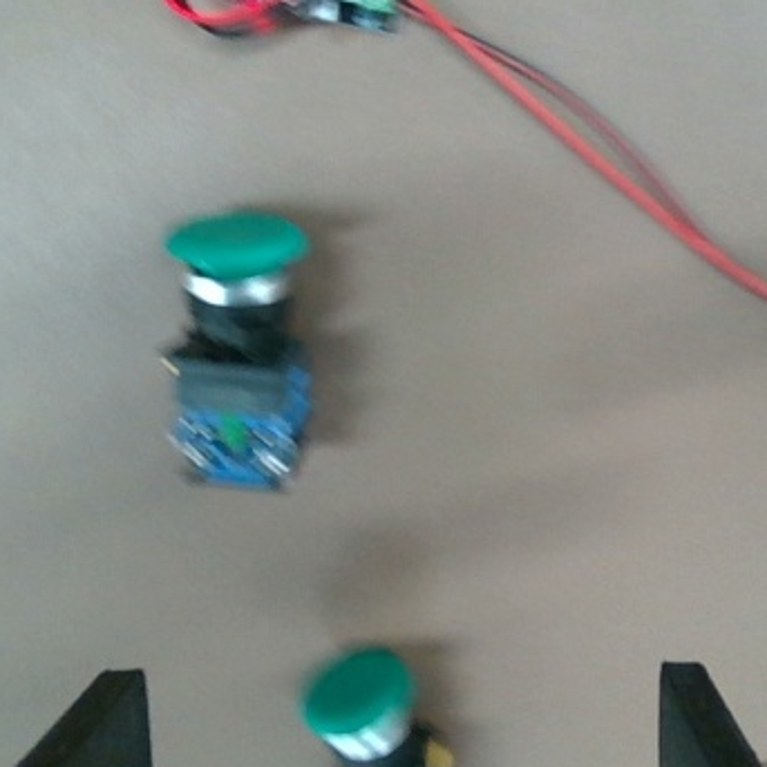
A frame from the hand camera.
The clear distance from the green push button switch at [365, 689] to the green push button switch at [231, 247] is 0.143 metres.
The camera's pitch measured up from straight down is 23°.
